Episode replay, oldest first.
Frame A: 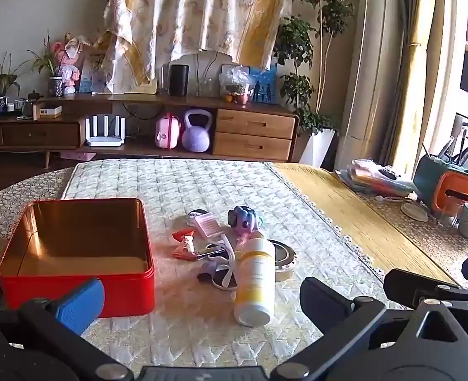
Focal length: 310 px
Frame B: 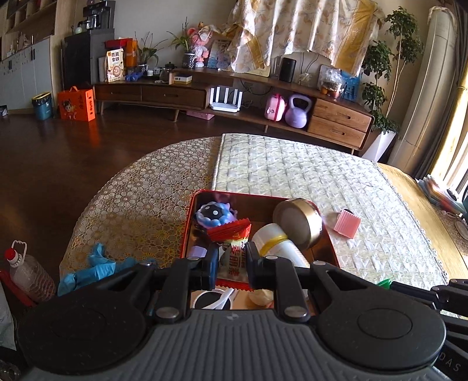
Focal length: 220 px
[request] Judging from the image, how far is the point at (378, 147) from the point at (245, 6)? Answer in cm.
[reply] About 156.4 cm apart.
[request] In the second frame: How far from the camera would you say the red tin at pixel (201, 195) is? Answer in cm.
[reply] Estimated at 29.9 cm.
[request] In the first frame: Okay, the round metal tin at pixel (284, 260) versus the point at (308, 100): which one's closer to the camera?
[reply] The round metal tin at pixel (284, 260) is closest.
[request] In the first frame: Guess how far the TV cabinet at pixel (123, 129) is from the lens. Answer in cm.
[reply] Depth: 188.9 cm.
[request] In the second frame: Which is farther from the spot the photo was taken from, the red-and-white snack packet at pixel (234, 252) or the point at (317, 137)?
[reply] The point at (317, 137) is more distant.
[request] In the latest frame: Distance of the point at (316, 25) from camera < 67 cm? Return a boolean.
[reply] false
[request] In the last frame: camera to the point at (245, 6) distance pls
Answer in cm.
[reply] About 119.2 cm.
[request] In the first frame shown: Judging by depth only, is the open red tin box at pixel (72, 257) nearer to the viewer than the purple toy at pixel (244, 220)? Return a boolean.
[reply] true
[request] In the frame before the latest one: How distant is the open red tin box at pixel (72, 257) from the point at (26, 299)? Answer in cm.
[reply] It's about 12.6 cm.
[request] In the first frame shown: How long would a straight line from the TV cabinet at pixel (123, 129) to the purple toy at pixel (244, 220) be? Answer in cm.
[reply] About 164.2 cm apart.
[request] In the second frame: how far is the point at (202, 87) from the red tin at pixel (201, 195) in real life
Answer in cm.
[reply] It's about 155.2 cm.
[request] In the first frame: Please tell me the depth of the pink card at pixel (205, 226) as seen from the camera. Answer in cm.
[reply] 50.0 cm or so.
